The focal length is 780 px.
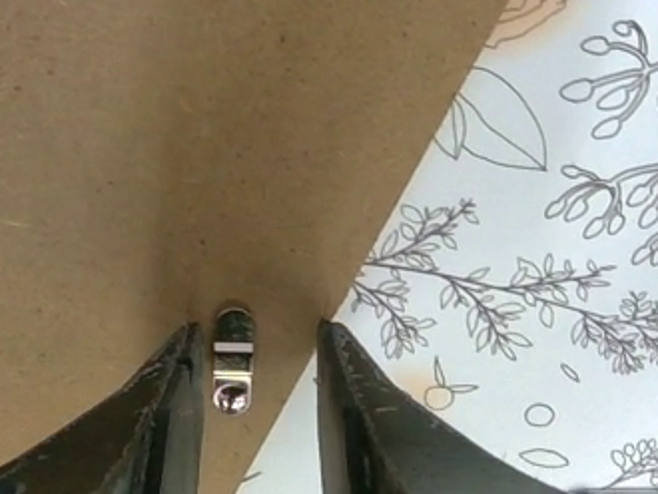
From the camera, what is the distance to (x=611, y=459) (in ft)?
0.58

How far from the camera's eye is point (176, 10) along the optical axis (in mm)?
131

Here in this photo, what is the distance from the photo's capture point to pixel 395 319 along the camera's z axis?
158 mm

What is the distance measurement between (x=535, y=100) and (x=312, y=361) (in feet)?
0.22

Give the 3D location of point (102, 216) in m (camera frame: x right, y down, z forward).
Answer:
(-0.042, -0.006, 0.141)

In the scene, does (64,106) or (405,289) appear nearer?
(64,106)

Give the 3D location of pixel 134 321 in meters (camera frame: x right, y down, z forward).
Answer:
(-0.038, 0.014, 0.149)

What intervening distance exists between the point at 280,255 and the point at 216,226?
1.3 cm

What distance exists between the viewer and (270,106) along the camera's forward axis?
5.45 inches

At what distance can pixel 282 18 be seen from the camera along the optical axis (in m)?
0.13

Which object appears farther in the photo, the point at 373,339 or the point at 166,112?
the point at 373,339

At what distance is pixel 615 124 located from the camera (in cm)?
15.0

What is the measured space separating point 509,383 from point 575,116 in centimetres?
5.6

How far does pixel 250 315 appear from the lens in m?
0.15

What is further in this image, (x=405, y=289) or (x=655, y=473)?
(x=655, y=473)

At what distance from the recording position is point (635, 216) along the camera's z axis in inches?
6.19

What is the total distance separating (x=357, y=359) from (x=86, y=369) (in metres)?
0.06

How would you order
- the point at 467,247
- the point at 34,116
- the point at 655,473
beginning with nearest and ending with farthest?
the point at 34,116 → the point at 467,247 → the point at 655,473

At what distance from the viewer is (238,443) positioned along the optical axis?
0.16 meters

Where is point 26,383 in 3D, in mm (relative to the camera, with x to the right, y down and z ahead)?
(-60, 27, 151)

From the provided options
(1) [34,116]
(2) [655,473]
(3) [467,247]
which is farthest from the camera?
(2) [655,473]

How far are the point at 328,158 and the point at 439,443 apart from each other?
66mm

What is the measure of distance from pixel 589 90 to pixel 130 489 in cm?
11.1
